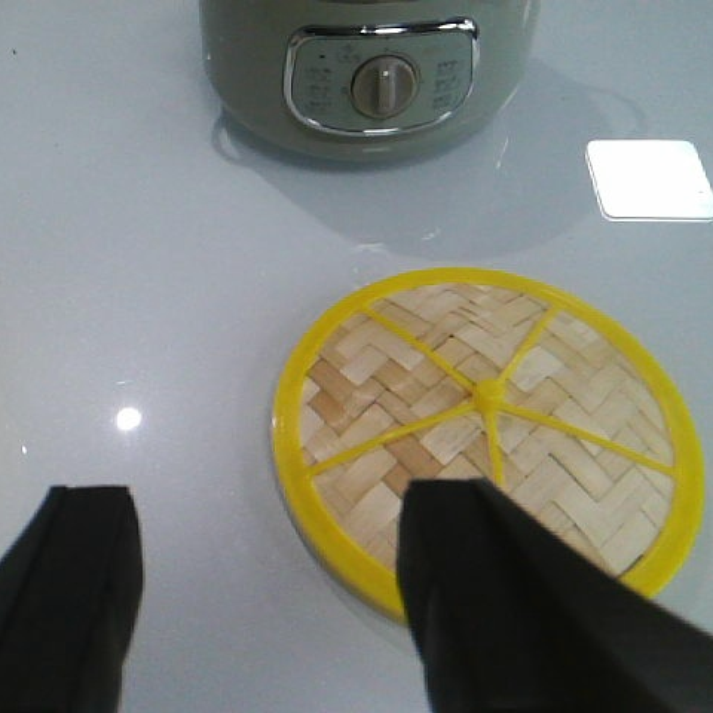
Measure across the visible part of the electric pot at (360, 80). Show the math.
Real size ≈ 21.7 cm
Opposite edges: (211, 80), (519, 80)
Apparent size = 519 - 211 = 308 px
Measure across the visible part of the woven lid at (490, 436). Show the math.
Real size ≈ 21.8 cm
Opposite edges: (276, 457), (687, 418)
Apparent size = sqrt((687 - 276)^2 + (457 - 418)^2) = 413 px
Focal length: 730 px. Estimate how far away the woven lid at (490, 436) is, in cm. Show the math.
Distance = focal length * real size / apparent size = 730 * 21.8 / 413 = 38.5 cm
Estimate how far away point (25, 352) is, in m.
0.462
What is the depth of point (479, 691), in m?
0.076
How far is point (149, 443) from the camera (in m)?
0.420
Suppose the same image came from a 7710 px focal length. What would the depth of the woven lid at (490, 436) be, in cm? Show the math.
Distance = focal length * real size / apparent size = 7710 * 21.8 / 413 = 407.0 cm
